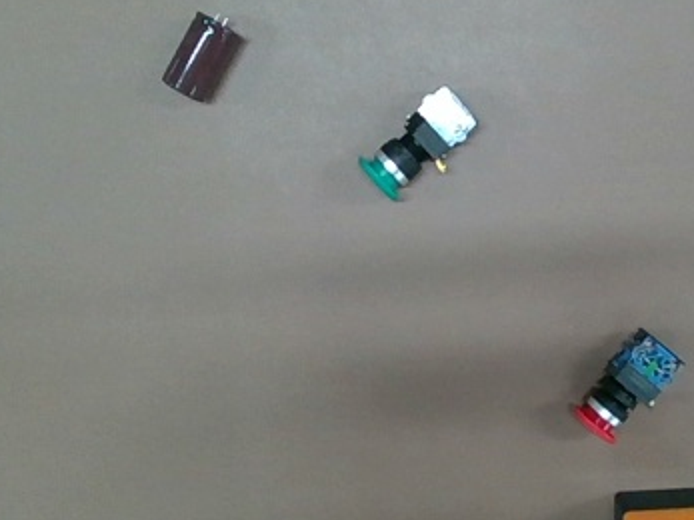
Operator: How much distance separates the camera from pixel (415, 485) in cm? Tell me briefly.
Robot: Close to 57.0 cm.
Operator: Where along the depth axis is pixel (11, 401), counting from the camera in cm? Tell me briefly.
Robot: About 59.6 cm.
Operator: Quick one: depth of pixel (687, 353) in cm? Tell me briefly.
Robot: Close to 52.9 cm.
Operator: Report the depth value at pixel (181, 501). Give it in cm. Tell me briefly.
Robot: Somewhere near 59.4 cm.
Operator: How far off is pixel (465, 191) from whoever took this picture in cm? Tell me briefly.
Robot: Approximately 53.0 cm.
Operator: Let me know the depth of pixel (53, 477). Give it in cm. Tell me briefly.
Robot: Looks like 60.3 cm.
